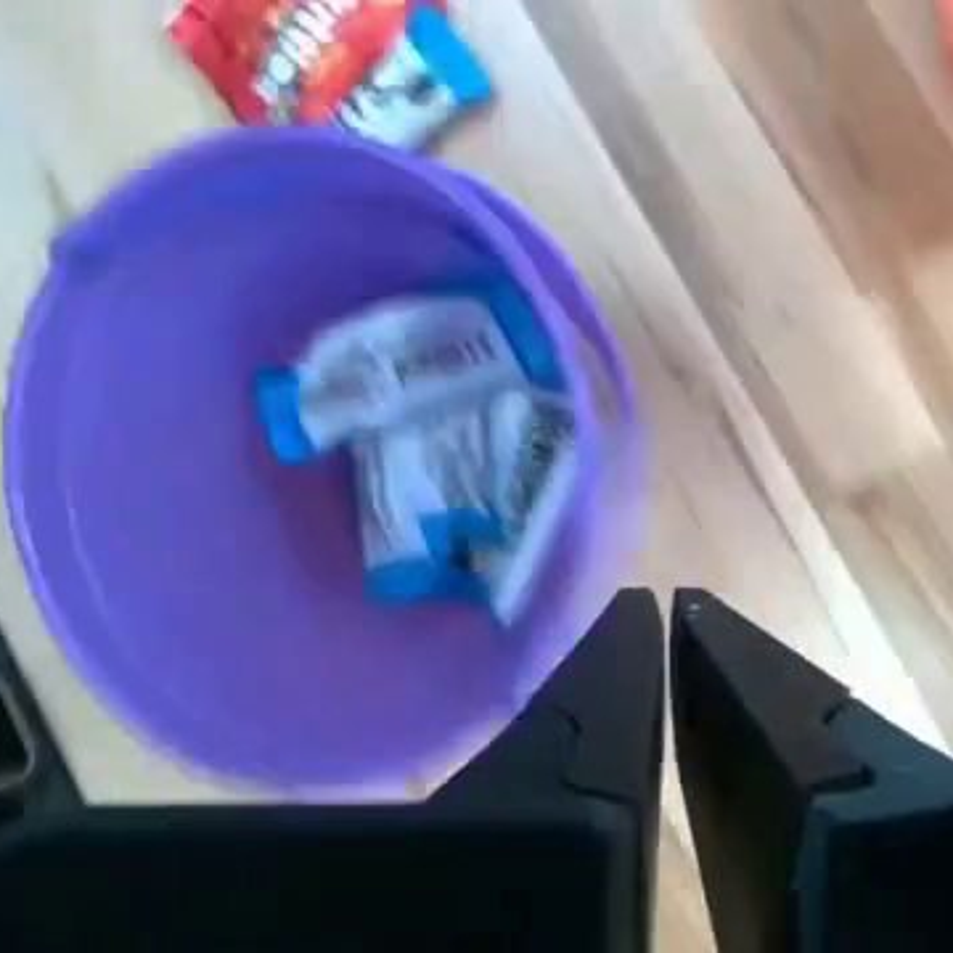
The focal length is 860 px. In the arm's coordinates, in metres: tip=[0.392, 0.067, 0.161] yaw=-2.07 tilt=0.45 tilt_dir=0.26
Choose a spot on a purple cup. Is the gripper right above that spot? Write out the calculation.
Purple cup: at (313, 689)
Spot straight below the gripper: (794, 515)
Offset right in the image ≈ -0.113 m
Offset up in the image ≈ -0.041 m
Image right, in the arm's axes = (cos(yaw), sin(yaw)) = (cos(-2.07), sin(-2.07)) = (-0.479, -0.878)
Image up, in the arm's axes = (-sin(yaw), cos(yaw)) = (0.878, -0.479)
Move = offset right * image right + offset up * image up = -0.113 * (-0.479, -0.878) + (-0.041) * (0.878, -0.479) = (0.018, 0.119) m
Target = tip + move = (0.392, 0.067) + (0.018, 0.119) = (0.410, 0.186) m
Distance to move = sqrt(0.018^2 + 0.119^2) = 0.120 m
Lined up (within 0.02 m)? 0.120 >= 0.02, so no
